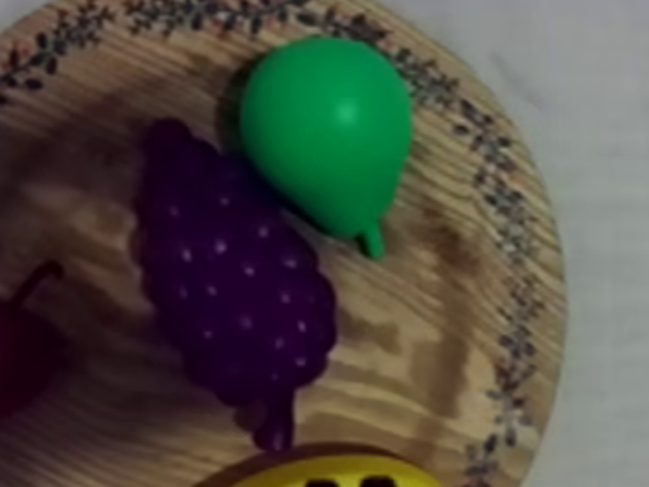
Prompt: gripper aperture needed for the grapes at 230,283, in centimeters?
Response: around 6.5 centimeters

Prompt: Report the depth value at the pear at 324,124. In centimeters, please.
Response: around 24.6 centimeters

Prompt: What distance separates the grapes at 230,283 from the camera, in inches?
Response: around 10.2 inches

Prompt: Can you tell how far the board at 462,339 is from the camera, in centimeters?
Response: around 33.1 centimeters

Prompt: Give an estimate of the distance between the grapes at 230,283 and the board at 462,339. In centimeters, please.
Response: around 12.4 centimeters

